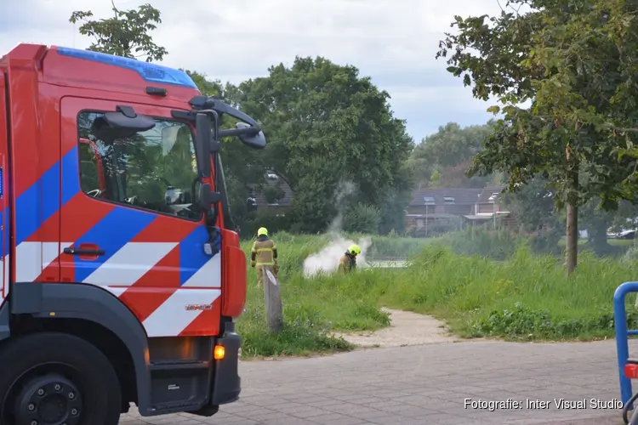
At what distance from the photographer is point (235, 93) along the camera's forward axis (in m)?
56.8

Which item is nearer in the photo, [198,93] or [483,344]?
[198,93]

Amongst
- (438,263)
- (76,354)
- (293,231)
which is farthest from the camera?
(293,231)

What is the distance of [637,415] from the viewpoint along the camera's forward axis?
485 cm

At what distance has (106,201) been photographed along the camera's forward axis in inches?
240

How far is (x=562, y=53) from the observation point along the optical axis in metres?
13.4

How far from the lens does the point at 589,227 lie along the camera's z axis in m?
58.5

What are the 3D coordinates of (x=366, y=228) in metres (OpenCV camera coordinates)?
(2.88, 0.96, 51.28)

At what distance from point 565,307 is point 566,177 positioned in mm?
2338

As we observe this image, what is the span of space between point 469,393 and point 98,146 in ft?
15.1

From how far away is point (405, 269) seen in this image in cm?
1980

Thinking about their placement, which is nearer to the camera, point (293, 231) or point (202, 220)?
point (202, 220)

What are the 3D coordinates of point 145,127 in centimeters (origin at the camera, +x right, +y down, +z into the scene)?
(-129, -63, 620)

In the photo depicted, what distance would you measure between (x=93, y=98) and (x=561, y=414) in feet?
16.1

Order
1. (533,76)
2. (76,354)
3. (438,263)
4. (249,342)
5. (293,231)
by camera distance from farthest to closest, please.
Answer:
(293,231) > (438,263) > (533,76) > (249,342) > (76,354)

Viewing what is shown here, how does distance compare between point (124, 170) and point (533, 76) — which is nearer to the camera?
point (124, 170)

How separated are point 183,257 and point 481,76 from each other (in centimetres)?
1137

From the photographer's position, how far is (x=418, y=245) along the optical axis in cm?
2405

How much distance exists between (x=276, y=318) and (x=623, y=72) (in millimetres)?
6810

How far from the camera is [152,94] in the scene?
6.34 m

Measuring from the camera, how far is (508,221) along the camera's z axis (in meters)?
63.4

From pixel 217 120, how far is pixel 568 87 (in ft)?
26.0

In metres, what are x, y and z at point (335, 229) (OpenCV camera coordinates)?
(0.98, 1.03, 49.53)
